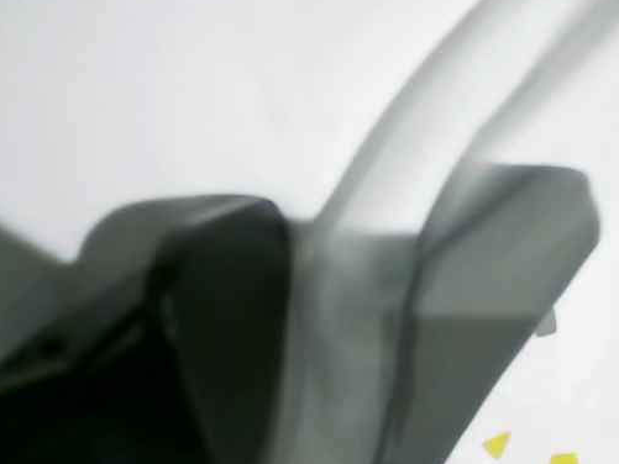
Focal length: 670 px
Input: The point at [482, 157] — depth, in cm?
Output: 10.9 centimeters.
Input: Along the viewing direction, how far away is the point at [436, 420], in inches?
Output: 5.3 inches.
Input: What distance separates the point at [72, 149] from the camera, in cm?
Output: 10.9 centimeters.
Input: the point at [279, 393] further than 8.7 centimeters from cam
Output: Yes.
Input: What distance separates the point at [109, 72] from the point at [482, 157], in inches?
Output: 2.2 inches.
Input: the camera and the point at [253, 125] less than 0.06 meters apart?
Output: No.
